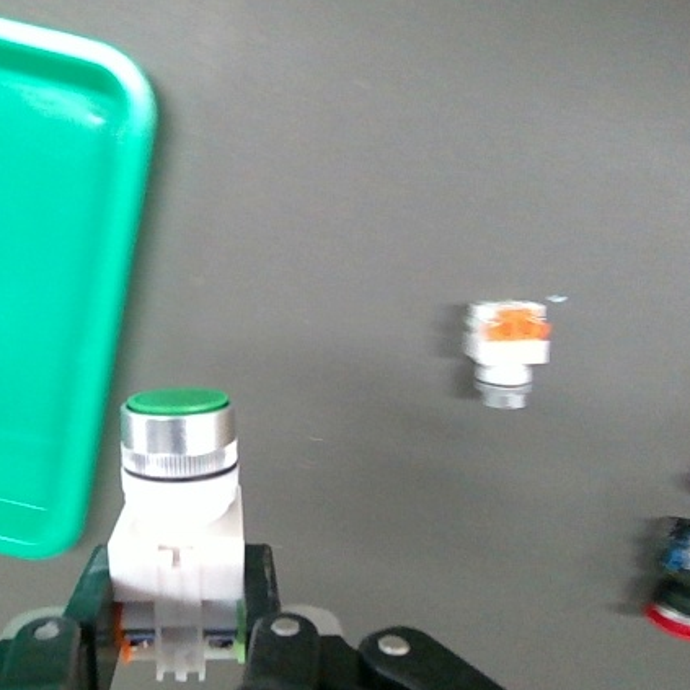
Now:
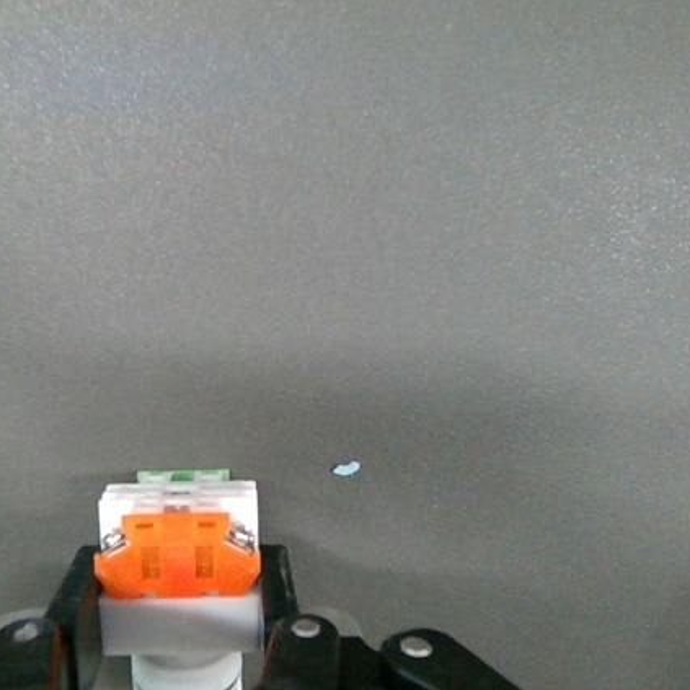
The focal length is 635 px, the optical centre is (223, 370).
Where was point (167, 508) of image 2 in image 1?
[502, 308]
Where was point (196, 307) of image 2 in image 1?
[502, 232]
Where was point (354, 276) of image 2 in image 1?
[569, 218]
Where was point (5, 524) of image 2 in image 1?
[413, 326]
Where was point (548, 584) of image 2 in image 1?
[645, 350]
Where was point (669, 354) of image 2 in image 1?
out of view
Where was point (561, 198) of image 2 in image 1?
[659, 183]
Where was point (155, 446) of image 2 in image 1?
[480, 291]
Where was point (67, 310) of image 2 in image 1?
[449, 235]
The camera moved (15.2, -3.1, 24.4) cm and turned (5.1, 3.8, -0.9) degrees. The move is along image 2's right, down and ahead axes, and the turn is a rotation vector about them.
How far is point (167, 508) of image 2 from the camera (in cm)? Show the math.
Match in image 1: (502, 308)
Lens distortion: small
With the camera's turn undone = (502, 308) rotated by (-5.1, -3.8, 0.9) degrees = (452, 370)
Shift in x = 452 − 167 = 285 px
Pixels from centre = 452 − 223 = 229 px
Depth = (focal length × move right − pixels from centre × move ahead) ÷ shift = (635 × 15.2 − 229 × 24.4) ÷ 285 = (9652 − 5587.6) ÷ 285 = 4064.4 ÷ 285 = 14.3 cm
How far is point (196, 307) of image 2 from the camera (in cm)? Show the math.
Match in image 1: (502, 232)
Lens distortion: small
With the camera's turn undone = (502, 232) rotated by (-5.1, -3.8, 0.9) degrees = (451, 297)
Shift in x = 451 − 196 = 255 px
Pixels from centre = 451 − 223 = 228 px
Depth = (focal length × move right − pixels from centre × move ahead) ÷ shift = (635 × 15.2 − 228 × 24.4) ÷ 255 = (9652 − 5563.2) ÷ 255 = 4088.8 ÷ 255 = 16.0 cm
